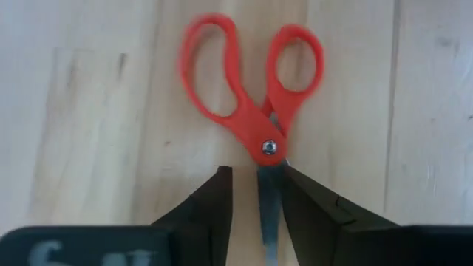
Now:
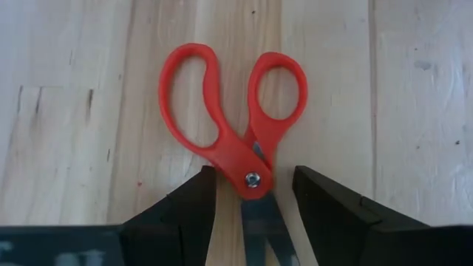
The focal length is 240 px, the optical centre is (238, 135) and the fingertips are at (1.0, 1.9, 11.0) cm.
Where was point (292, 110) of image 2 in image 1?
[309, 82]
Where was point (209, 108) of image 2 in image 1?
[228, 78]
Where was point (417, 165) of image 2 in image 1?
[430, 136]
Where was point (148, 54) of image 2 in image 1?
[177, 24]
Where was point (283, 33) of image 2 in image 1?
[309, 8]
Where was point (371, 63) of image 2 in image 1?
[393, 39]
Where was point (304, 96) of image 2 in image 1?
[321, 67]
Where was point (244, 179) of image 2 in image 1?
[262, 146]
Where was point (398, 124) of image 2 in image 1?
[415, 98]
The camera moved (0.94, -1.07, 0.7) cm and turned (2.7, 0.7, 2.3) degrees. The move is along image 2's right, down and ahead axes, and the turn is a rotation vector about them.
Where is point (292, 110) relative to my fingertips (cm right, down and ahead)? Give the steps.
Same point in image 1: (309, 82)
Lens distortion: small
Without the rotation = (309, 82) rotated by (-2.7, -0.7, -2.3) degrees = (303, 91)
Parallax in y = 91 - 110 = -19 px
Pixels from centre = 91 - 135 = -44 px
Depth = (focal length * move down - pixels from centre * move ahead) / parallax = (240 * (-1.07) - (-44) * 0.7) / (-19) = (-256.8 - (-30.8)) / (-19) = -226 / (-19) = 11.9 cm
Right of the camera = (x - centre x) * depth / focal length = (292 - 238) * 11.9 / 240 = 2.7 cm
Down from the camera = (y - centre y) * depth / focal length = (110 - 135) * 11.9 / 240 = -1.2 cm
Offset = (right, down, depth) - fingertips = (2.7, -1.2, 11.9) - (1.0, 1.9, 11.0) = (1.7, -3.1, 0.9) cm
Between the fingers? no
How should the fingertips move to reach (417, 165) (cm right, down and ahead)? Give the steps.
Same point in image 1: (430, 136)
Lens distortion: small
Without the rotation = (430, 136) rotated by (-2.7, -0.7, -2.3) degrees = (425, 140)
Parallax in y = 140 - 165 = -25 px
Pixels from centre = 140 - 135 = 5 px
Depth = (focal length * move down - pixels from centre * move ahead) / parallax = (240 * (-1.07) - 5 * 0.7) / (-25) = (-256.8 - 3.5) / (-25) = -260.3 / (-25) = 10.4 cm
Right of the camera = (x - centre x) * depth / focal length = (417 - 238) * 10.4 / 240 = 7.8 cm
Down from the camera = (y - centre y) * depth / focal length = (165 - 135) * 10.4 / 240 = 1.3 cm
Offset = (right, down, depth) - fingertips = (7.8, 1.3, 10.4) - (1.0, 1.9, 11.0) = (6.8, -0.6, -0.6) cm
Between the fingers? no
